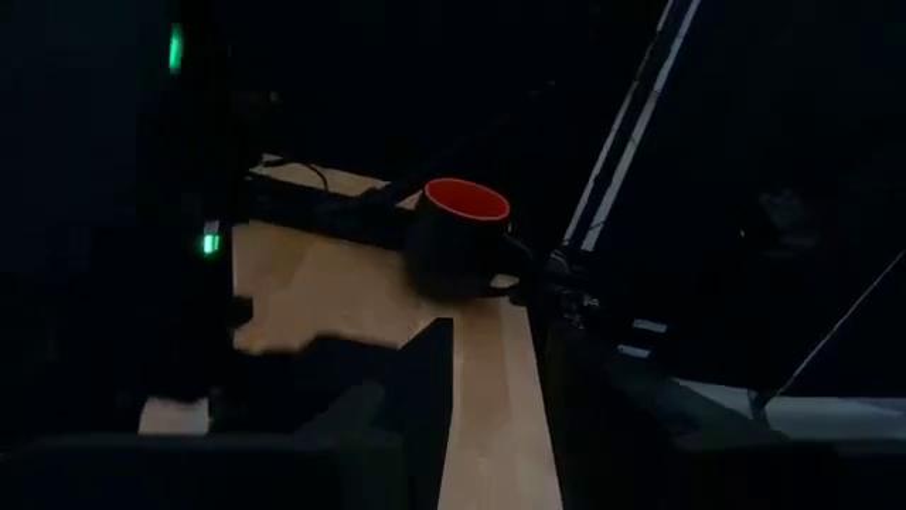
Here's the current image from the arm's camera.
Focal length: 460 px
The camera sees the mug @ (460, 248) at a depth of 0.444 metres.
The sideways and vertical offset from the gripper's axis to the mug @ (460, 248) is 0.007 metres to the left and 0.086 metres down.
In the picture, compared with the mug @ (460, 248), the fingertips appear lower.
